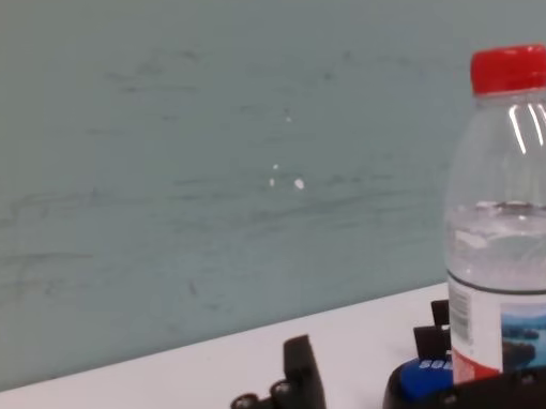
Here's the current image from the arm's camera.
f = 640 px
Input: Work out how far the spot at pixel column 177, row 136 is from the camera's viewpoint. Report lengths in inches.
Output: 20.3 in
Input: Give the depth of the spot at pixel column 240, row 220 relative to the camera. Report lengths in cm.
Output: 55.0 cm
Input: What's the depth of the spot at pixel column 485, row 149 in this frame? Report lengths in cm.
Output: 27.6 cm
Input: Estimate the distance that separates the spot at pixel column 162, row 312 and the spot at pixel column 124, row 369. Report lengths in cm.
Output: 5.4 cm
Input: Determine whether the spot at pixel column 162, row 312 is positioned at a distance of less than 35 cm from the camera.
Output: no
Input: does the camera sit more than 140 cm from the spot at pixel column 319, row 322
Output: no
